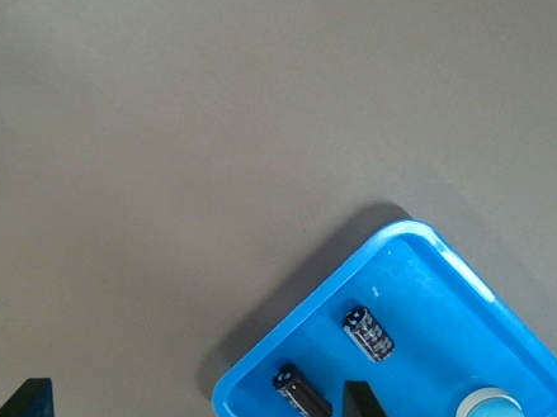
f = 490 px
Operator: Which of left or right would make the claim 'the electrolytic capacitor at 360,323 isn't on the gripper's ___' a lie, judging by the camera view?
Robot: right
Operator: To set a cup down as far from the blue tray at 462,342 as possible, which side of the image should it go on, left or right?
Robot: left
